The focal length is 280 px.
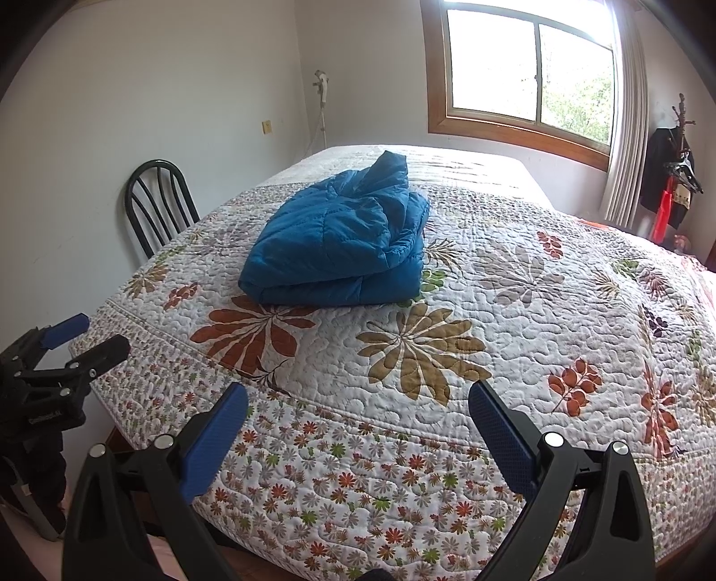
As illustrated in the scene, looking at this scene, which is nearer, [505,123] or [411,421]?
[411,421]

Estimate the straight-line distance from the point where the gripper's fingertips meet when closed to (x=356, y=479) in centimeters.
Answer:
12.6

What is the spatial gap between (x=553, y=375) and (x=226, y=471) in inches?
13.76

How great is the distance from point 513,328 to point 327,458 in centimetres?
25.7

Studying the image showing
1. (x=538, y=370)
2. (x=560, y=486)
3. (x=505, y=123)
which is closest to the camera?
(x=560, y=486)

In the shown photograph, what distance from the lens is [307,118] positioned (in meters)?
1.862

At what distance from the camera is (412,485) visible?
185mm

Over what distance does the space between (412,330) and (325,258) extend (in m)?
0.133

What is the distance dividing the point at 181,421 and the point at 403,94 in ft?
7.198

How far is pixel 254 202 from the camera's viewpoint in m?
0.762

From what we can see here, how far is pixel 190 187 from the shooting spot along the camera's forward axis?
1140 millimetres

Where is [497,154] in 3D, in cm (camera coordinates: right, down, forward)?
(103.9, -112.2, 163.3)

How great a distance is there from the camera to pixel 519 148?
60.23 inches

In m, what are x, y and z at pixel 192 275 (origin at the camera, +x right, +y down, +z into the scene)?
(-0.328, -0.057, 0.471)

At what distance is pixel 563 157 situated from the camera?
4.625ft

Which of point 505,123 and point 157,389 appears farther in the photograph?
point 505,123

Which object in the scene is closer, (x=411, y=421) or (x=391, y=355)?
(x=411, y=421)

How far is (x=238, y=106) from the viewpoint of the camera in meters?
1.233

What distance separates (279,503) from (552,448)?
0.686ft

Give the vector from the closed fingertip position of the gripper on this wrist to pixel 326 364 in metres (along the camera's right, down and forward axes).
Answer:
(-0.035, 0.027, 0.158)

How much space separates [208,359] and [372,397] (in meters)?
0.209

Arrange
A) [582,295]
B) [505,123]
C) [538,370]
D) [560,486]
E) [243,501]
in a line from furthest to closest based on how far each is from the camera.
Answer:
[505,123]
[582,295]
[538,370]
[243,501]
[560,486]

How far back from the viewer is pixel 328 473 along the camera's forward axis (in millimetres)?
199

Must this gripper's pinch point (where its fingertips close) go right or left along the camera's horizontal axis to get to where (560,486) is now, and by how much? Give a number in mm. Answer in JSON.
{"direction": "right", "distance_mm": 55}

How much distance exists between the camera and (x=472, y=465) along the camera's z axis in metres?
0.189

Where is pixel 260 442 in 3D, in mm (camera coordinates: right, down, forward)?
(-91, 129, 224)

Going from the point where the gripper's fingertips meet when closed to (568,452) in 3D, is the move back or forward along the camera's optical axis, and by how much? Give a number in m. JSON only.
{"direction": "back", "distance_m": 0.071}
